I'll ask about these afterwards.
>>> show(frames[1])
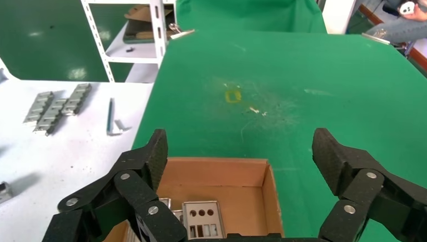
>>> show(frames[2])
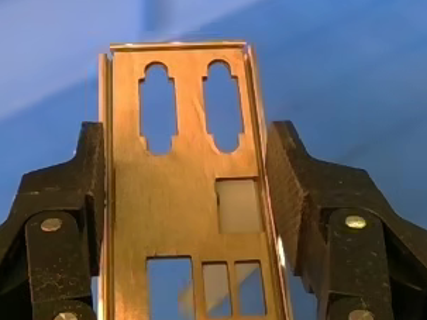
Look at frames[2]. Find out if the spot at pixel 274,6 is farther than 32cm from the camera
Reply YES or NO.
YES
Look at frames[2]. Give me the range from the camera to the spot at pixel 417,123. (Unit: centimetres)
34.6cm
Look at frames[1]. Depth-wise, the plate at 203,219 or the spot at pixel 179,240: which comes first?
the spot at pixel 179,240
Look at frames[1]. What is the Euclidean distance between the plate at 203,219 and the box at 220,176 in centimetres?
5.9cm
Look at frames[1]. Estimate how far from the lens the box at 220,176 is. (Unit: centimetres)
32.4cm
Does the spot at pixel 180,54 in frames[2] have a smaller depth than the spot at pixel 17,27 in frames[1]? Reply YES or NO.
YES
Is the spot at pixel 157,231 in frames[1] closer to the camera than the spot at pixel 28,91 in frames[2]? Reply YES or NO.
YES
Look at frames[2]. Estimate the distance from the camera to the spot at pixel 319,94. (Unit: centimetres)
35.7cm
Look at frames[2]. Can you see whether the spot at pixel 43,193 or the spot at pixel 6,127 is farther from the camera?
the spot at pixel 6,127
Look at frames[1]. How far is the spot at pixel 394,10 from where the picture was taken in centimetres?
177.2cm
